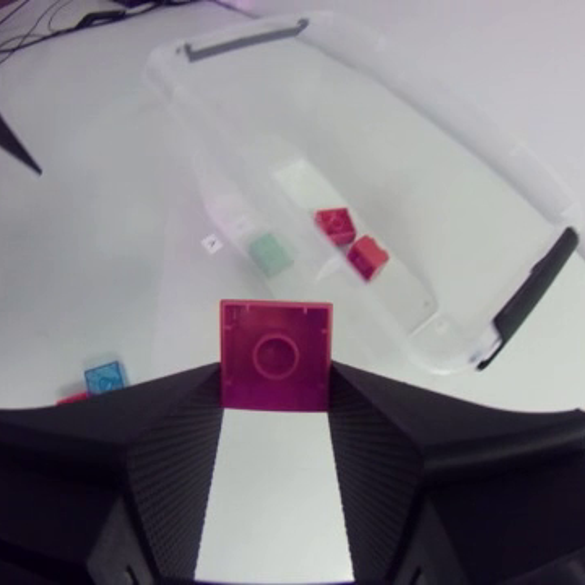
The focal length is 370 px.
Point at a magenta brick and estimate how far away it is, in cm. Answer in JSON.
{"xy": [275, 361], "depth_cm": 10.1}
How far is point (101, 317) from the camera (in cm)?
30.9
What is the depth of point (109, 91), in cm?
46.9
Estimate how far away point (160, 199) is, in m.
0.375
